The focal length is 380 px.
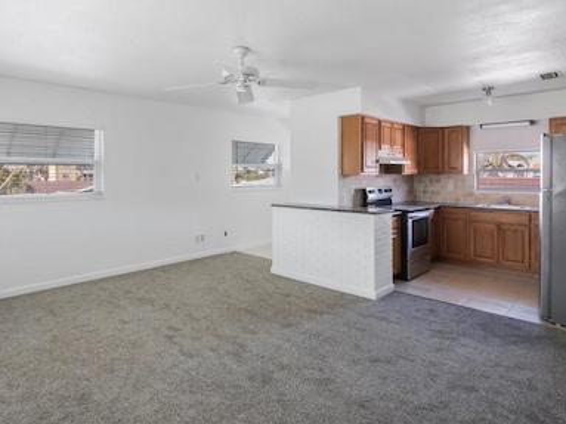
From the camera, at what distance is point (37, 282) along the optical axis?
475 cm

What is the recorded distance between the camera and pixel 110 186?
5337mm

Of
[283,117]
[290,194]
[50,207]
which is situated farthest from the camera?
[283,117]

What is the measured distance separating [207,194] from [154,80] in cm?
249

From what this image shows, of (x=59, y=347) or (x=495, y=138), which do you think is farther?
(x=495, y=138)

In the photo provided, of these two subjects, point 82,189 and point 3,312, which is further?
point 82,189

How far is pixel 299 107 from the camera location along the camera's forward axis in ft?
18.5

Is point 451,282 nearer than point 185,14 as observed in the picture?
No

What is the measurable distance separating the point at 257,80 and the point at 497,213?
4130 millimetres

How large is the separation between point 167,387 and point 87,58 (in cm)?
309

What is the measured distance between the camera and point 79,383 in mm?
2719

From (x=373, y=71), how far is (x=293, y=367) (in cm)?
315

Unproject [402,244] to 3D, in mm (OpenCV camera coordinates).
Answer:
(1576, 401, 5218)

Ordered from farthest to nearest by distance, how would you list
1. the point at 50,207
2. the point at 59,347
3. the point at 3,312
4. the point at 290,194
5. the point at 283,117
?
the point at 283,117
the point at 290,194
the point at 50,207
the point at 3,312
the point at 59,347

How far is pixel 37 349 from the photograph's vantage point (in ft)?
10.5

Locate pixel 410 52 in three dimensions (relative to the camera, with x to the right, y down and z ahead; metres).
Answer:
(1.21, -1.54, 3.59)

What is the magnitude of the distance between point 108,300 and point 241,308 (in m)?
1.54

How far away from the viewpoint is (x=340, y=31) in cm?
301

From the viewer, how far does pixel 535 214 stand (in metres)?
5.41

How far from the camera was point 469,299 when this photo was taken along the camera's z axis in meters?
4.48

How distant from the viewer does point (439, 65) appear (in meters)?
4.02

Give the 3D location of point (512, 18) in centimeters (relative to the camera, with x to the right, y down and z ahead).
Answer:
(170, -145, 279)

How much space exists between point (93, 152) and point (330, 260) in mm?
3539
